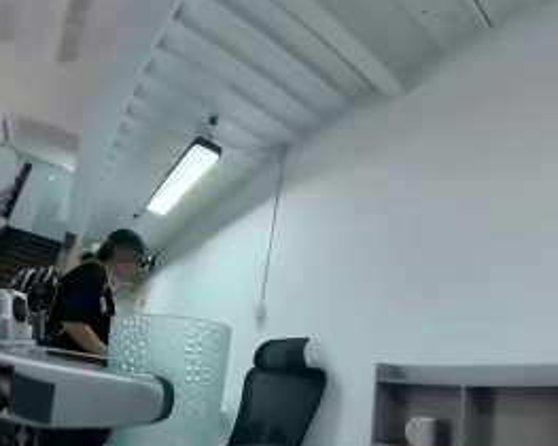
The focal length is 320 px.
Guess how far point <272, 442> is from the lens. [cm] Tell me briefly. Approximately 117.0 centimetres.
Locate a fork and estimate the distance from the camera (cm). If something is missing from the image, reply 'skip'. skip
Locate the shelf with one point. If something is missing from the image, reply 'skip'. <535, 423>
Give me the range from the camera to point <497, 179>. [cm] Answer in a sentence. Point <497, 179> sits about 100.1 centimetres away.
